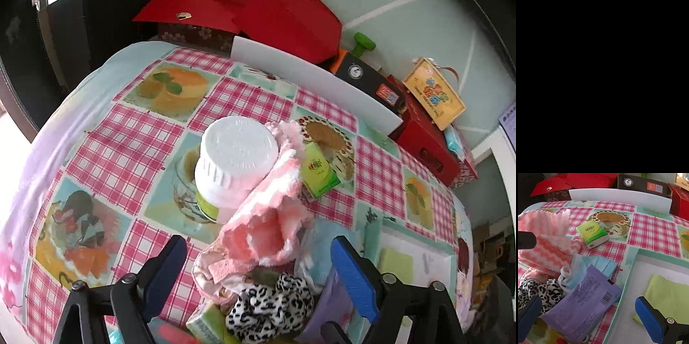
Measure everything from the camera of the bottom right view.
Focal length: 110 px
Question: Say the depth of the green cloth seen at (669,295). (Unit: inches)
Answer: 5.2 inches

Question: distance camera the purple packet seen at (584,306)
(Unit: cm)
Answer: 13.4 centimetres

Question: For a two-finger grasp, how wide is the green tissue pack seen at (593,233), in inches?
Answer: 1.8 inches

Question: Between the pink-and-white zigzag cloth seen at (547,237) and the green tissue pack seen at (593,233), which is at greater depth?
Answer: the green tissue pack

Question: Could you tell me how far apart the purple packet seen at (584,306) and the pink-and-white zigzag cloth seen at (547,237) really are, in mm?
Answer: 108 millimetres

